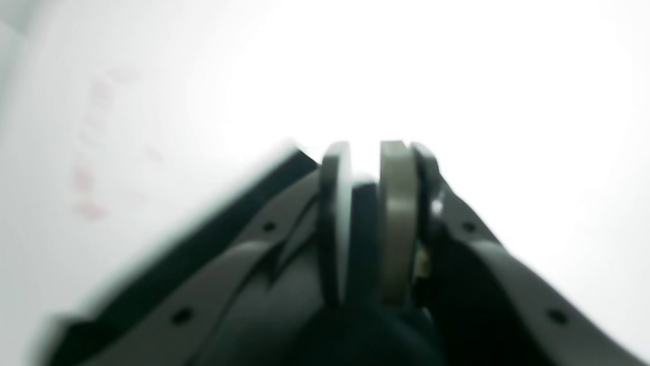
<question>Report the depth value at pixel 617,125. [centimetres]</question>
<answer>About 17.2 centimetres</answer>
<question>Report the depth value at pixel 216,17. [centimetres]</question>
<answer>About 36.9 centimetres</answer>
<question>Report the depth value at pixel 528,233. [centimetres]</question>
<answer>About 17.3 centimetres</answer>
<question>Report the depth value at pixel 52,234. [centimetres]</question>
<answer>About 34.2 centimetres</answer>
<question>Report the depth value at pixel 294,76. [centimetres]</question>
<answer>About 29.0 centimetres</answer>
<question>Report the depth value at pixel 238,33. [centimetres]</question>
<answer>About 34.3 centimetres</answer>
